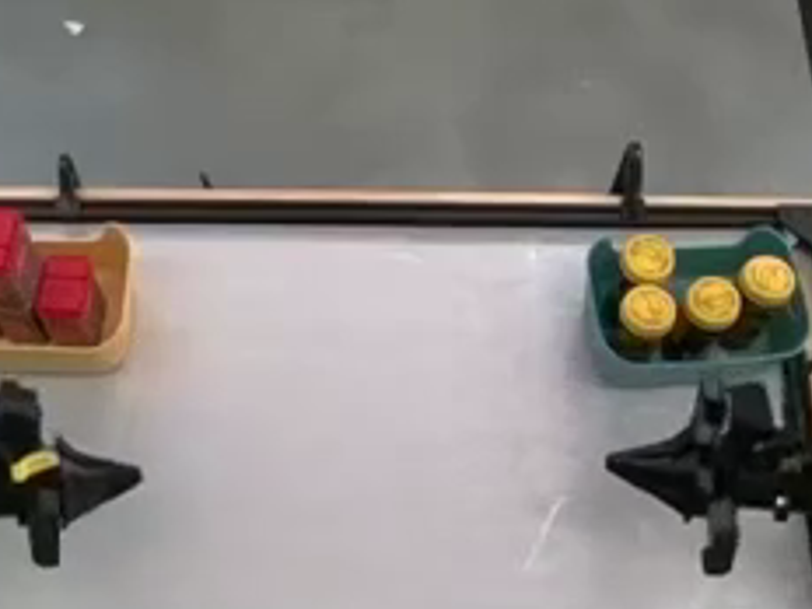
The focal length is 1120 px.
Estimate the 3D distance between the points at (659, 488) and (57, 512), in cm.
47.8
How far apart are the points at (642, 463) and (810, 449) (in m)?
0.129
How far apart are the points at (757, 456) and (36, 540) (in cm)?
54.7
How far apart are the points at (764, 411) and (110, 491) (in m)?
0.528
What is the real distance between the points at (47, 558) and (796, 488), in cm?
58.4
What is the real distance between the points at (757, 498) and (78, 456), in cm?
55.5
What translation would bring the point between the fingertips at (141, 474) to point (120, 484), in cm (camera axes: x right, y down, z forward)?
-1.6, 0.8, -1.2
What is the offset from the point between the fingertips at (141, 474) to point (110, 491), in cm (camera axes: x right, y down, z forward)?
-2.4, 1.4, -1.5
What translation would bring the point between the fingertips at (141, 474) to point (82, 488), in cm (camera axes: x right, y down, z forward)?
-4.5, 1.0, -2.7
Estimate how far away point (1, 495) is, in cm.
89.6
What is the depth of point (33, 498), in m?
0.855
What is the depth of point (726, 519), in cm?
82.4
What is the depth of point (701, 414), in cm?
94.9
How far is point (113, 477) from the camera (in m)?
0.938
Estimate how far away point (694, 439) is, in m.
0.904
